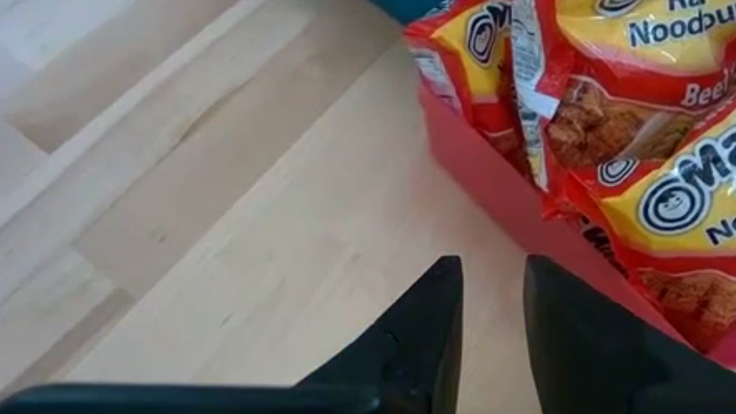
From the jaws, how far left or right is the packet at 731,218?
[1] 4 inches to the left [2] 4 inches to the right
[2] 4 inches to the right
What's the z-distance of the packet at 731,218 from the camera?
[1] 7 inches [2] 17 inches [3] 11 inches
[1] 7 inches
